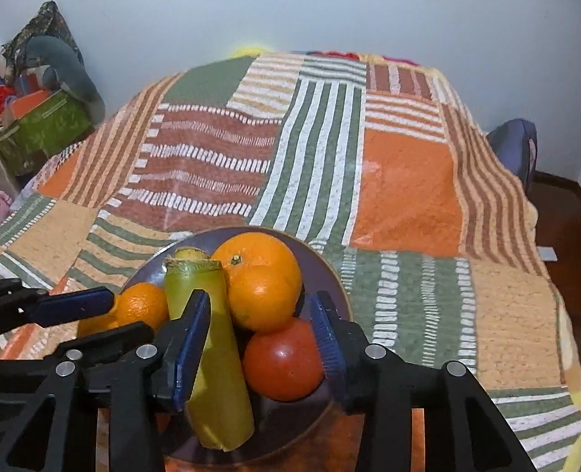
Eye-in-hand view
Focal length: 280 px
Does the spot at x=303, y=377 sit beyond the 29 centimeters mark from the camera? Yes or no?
No

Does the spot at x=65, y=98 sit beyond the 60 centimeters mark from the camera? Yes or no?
Yes

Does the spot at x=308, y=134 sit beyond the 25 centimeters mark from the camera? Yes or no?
Yes

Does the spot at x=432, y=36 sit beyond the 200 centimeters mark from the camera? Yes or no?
No

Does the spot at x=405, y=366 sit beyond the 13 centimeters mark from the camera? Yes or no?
No

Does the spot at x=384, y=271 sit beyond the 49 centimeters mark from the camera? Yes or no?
No

